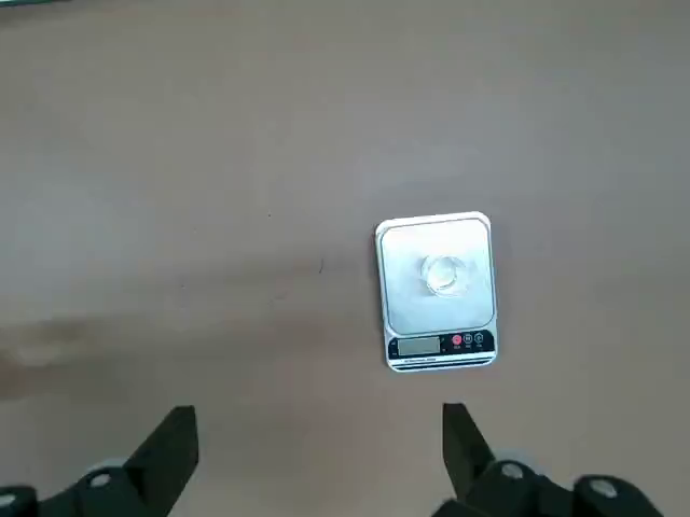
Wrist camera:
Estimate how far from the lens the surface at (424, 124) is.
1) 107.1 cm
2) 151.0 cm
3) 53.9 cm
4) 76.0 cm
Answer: 3) 53.9 cm
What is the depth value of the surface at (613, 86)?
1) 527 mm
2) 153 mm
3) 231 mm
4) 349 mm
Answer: 1) 527 mm
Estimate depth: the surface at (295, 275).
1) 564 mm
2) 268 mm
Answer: 1) 564 mm
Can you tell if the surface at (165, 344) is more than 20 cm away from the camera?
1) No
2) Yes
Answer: 2) Yes
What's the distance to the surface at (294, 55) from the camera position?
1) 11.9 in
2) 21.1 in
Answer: 2) 21.1 in
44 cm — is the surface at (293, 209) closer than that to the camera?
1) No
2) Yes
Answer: 1) No
